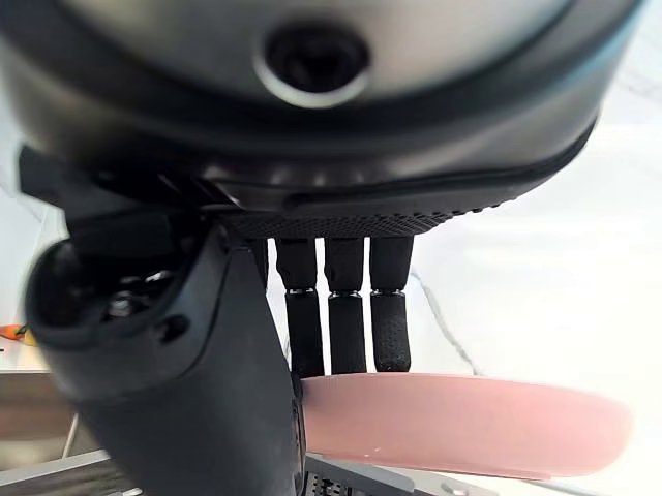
### How far away from the viewer does pixel x=640, y=85 sit, in centimetres?
43.1cm

### Of the two, pixel x=122, y=17 and pixel x=337, y=199, which is closest to the camera?
pixel x=122, y=17

### Tell me the distance between the camera and pixel x=209, y=475. Give it in centimetres.
6.5cm

### I'd like to know which is nearer the camera: pixel x=204, y=355 or pixel x=633, y=50.
pixel x=204, y=355

### Along the viewing direction, how far away is pixel x=72, y=36, in centimetres?
4.0cm

